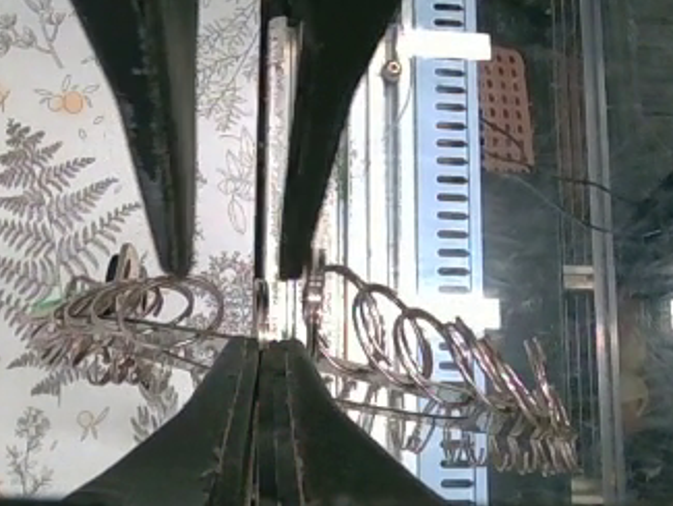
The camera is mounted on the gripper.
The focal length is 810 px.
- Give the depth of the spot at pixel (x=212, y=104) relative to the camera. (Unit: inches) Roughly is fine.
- 19 inches from the camera.
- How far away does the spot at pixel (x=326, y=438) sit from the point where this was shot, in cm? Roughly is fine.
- Estimated at 9 centimeters.
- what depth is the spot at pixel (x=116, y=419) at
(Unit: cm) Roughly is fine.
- About 43 centimeters.
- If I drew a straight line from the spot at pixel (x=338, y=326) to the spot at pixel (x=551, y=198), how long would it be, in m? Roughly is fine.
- Just about 0.15 meters.
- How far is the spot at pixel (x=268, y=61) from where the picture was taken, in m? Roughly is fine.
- The camera is 0.48 meters from the spot at pixel (x=268, y=61).
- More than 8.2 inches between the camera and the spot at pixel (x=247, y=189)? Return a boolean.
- True
